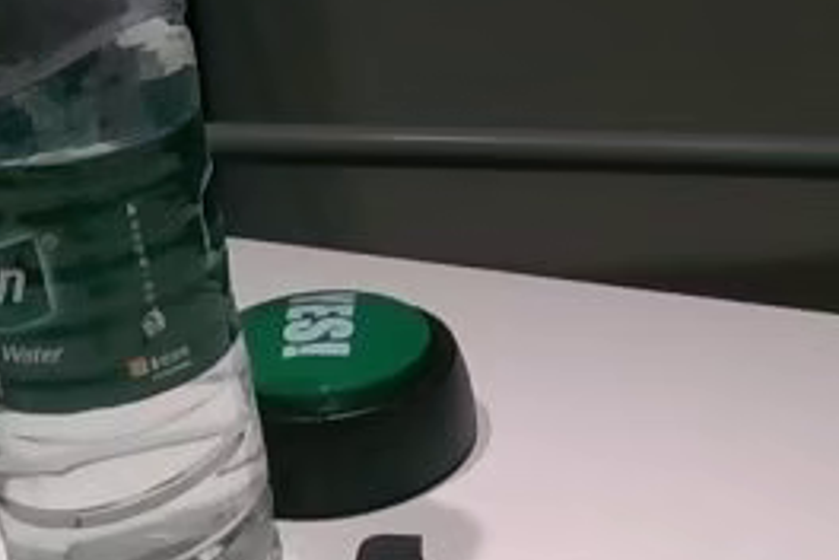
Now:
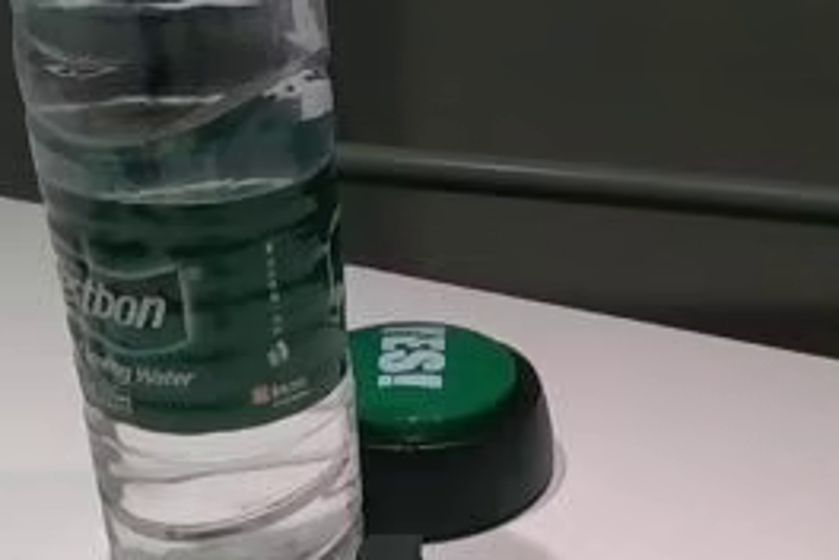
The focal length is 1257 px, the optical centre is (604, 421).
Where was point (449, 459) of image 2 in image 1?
[362, 428]
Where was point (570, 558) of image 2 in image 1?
[501, 525]
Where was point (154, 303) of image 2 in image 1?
[12, 276]
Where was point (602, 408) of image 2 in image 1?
[527, 369]
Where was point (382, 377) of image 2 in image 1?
[287, 347]
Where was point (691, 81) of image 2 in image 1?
[619, 39]
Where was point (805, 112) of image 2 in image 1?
[737, 64]
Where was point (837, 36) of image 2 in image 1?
out of view
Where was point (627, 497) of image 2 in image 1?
[553, 457]
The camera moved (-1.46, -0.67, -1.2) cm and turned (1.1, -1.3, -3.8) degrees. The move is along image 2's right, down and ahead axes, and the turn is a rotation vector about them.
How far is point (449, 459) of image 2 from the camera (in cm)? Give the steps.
Match in image 1: (362, 428)
Lens distortion: small
Without the rotation = (362, 428) rotated by (-1.1, 1.3, 3.8) degrees = (391, 437)
Shift in x = 391 - 449 = -58 px
Pixels from centre = 391 - 604 = -213 px
Depth = (focal length * move right - pixels from centre * move ahead) / shift = (1257 * (-1.46) - (-213) * (-1.2)) / (-58) = (-1835.22 - 255.6) / (-58) = -2090.82 / (-58) = 36.0 cm
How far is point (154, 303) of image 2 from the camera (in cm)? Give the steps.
Match in image 1: (12, 276)
Lens distortion: small
Without the rotation = (12, 276) rotated by (-1.1, 1.3, 3.8) degrees = (58, 264)
Shift in x = 58 - 154 = -96 px
Pixels from centre = 58 - 604 = -546 px
Depth = (focal length * move right - pixels from centre * move ahead) / shift = (1257 * (-1.46) - (-546) * (-1.2)) / (-96) = (-1835.22 - 655.2) / (-96) = -2490.42 / (-96) = 25.9 cm
